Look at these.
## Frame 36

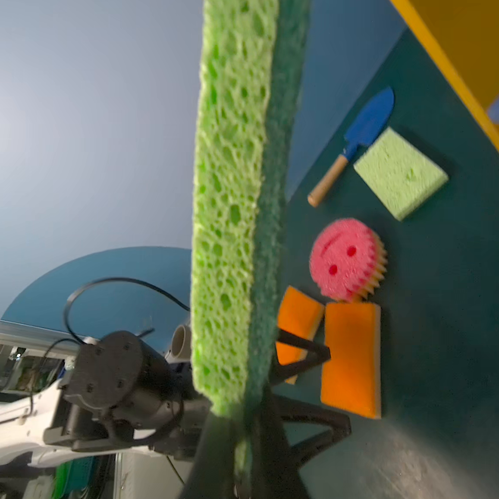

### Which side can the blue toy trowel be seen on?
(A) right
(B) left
A

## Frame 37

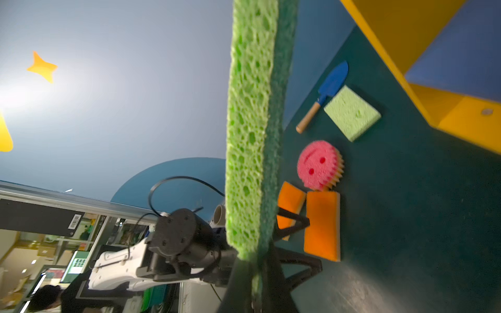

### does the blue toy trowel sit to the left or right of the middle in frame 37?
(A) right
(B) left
A

